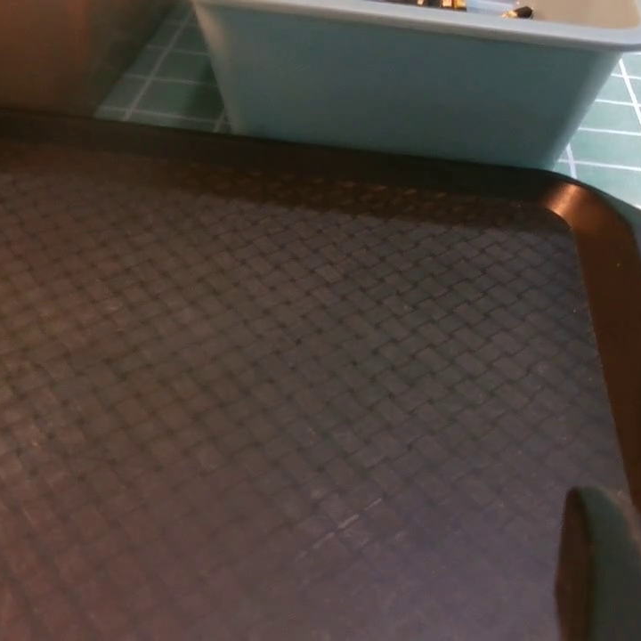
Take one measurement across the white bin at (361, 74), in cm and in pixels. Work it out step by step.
Actual span ≈ 17.9 cm
Edges: (219, 84), (602, 84)
Span in the image = 602 - 219 = 383 px
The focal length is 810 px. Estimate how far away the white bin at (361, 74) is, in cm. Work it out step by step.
Distance from the camera = focal length * actual span / span in the image = 810 * 17.9 / 383 = 37.9 cm
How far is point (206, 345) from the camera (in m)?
0.310
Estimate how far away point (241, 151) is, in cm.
40.3
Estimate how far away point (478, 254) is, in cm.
36.8
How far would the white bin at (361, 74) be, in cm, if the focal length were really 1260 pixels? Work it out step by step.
Distance from the camera = focal length * actual span / span in the image = 1260 * 17.9 / 383 = 58.9 cm
